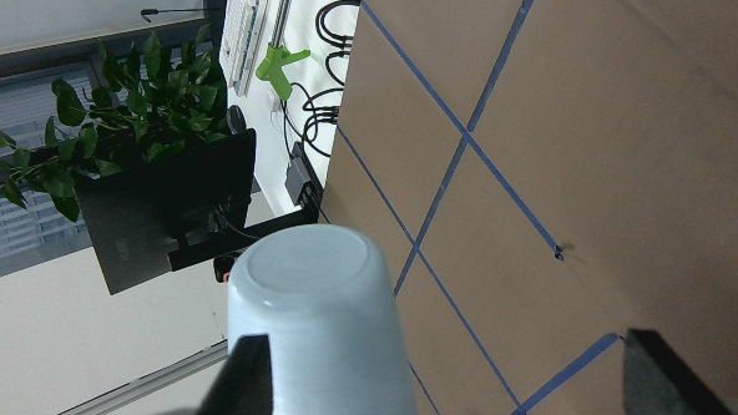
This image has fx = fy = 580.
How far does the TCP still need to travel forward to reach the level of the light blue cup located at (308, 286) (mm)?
35 mm
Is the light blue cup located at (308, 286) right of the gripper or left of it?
Left
